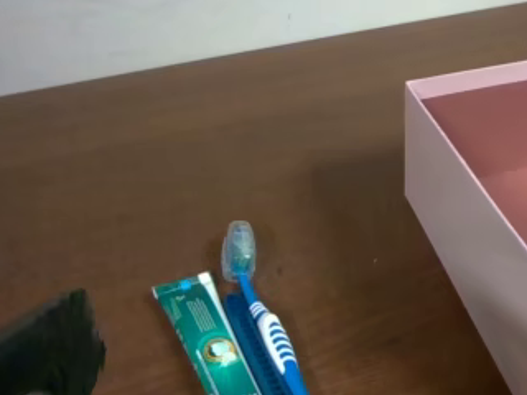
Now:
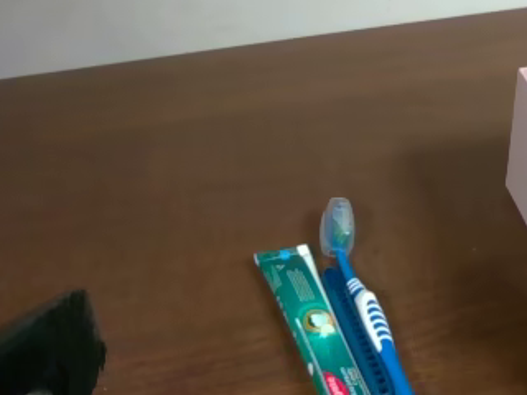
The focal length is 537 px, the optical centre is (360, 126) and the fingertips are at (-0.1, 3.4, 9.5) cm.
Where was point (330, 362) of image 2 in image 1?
[231, 392]
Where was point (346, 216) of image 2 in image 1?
[246, 239]
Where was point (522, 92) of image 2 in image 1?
[410, 105]
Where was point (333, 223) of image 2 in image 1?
[233, 247]
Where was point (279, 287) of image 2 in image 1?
[178, 319]
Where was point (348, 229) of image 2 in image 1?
[248, 252]
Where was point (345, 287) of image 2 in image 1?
[247, 311]
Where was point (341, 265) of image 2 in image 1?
[244, 290]
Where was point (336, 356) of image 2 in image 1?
[238, 384]
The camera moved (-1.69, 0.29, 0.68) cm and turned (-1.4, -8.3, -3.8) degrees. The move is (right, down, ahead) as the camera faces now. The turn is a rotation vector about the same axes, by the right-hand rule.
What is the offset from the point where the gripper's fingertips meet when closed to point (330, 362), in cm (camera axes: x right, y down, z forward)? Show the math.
Match in image 1: (231, 392)
Lens distortion: small
With the camera's turn undone = (231, 392) rotated by (1.4, 8.3, 3.8) degrees = (296, 363)
Parallax in x = 296 - 330 = -34 px
Pixels from centre = 296 - 360 = -64 px
Depth = (focal length * move right - pixels from centre * move ahead) / parallax = (537 * (-1.69) - (-64) * 0.68) / (-34) = (-907.53 - (-43.52)) / (-34) = -864.01 / (-34) = 25.4 cm
Right of the camera ~ -1.5 cm
Down from the camera ~ 11.3 cm
Offset = (right, down, depth) - fingertips = (-1.5, 11.3, 25.4) - (-0.1, 3.4, 9.5) = (-1.4, 7.9, 15.9) cm
If I closed now, would that point be between the fingertips? no
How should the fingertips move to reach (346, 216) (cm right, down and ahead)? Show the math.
Match in image 1: (246, 239)
Lens distortion: small
With the camera's turn undone = (246, 239) rotated by (1.4, 8.3, 3.8) degrees = (319, 218)
Parallax in x = 319 - 346 = -27 px
Pixels from centre = 319 - 360 = -41 px
Depth = (focal length * move right - pixels from centre * move ahead) / parallax = (537 * (-1.69) - (-41) * 0.68) / (-27) = (-907.53 - (-27.88)) / (-27) = -879.65 / (-27) = 32.6 cm
Right of the camera = (x - centre x) * depth / focal length = (346 - 360) * 32.6 / 537 = -0.8 cm
Down from the camera = (y - centre y) * depth / focal length = (216 - 126) * 32.6 / 537 = 5.5 cm
Offset = (right, down, depth) - fingertips = (-0.8, 5.5, 32.6) - (-0.1, 3.4, 9.5) = (-0.7, 2.1, 23.1) cm
If I closed now, would that point be between the fingertips? no
